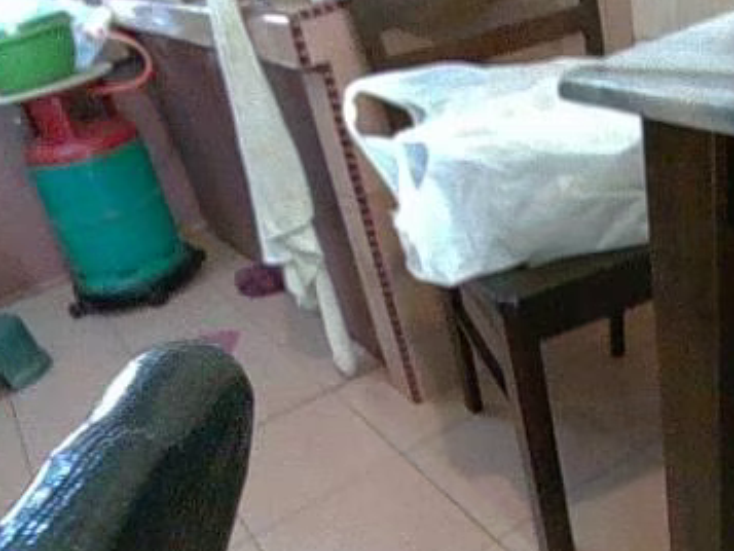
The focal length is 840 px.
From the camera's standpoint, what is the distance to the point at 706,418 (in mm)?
592

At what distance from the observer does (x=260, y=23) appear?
1.252 m

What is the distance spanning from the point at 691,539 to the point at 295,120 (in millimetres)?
895

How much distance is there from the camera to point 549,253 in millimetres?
907

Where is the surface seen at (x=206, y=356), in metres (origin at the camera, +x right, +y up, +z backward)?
(-0.017, -0.009, -0.094)

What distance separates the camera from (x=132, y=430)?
7.8 cm

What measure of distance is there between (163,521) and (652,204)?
1.743 feet

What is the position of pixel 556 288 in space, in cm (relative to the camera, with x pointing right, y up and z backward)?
(20.2, -1.3, -87.4)

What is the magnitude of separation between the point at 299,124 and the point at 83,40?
89.8cm

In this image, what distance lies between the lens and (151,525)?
0.235 feet

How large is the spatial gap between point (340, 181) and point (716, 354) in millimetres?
812

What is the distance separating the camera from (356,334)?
1.541 metres

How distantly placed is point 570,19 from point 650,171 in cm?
71.0

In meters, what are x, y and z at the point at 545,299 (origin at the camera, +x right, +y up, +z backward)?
(0.192, -0.024, -0.877)

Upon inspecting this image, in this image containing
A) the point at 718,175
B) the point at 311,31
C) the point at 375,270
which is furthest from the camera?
the point at 375,270

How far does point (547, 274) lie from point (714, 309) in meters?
0.360

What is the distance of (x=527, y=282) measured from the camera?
2.927ft

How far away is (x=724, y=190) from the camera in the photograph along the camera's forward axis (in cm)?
50.5

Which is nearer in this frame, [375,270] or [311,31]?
[311,31]

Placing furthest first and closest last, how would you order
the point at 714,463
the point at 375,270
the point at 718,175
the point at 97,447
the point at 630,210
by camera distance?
the point at 375,270
the point at 630,210
the point at 714,463
the point at 718,175
the point at 97,447

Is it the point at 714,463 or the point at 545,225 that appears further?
the point at 545,225

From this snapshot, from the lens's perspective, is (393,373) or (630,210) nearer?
(630,210)

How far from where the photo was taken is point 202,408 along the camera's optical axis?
8.6 centimetres
